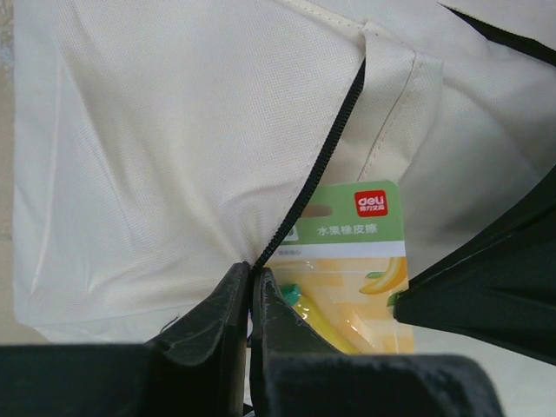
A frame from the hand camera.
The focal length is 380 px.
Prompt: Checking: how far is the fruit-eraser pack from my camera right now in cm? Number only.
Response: 17.1

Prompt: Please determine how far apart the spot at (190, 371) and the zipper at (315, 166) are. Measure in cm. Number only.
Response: 13.6

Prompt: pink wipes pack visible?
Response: no

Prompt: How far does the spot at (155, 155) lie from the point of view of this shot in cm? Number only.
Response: 20.2

